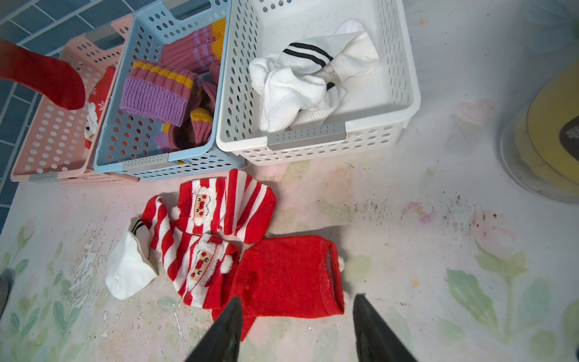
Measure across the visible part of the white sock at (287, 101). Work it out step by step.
True span ≈ 8.1 cm
Edge pixels: (263, 98), (328, 106)
Apparent span = √((328 − 263)² + (106 − 98)²) = 65 px
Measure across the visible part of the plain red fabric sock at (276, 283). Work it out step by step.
True span ≈ 13.2 cm
Edge pixels: (229, 296), (339, 267)
Apparent span = √((339 − 229)² + (296 − 267)²) = 114 px
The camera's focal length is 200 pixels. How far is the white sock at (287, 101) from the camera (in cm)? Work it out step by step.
Depth = focal length × true span / apparent span = 200 × 8.1 / 65 = 24.9 cm
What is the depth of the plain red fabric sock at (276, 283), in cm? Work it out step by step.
Depth = focal length × true span / apparent span = 200 × 13.2 / 114 = 23.2 cm
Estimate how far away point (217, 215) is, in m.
0.300
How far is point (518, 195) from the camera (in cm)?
20.7
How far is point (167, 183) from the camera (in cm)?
36.3
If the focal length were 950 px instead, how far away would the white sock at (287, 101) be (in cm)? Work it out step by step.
Depth = focal length × true span / apparent span = 950 × 8.1 / 65 = 118.4 cm
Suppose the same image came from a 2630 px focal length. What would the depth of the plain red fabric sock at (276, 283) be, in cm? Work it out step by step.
Depth = focal length × true span / apparent span = 2630 × 13.2 / 114 = 304.5 cm
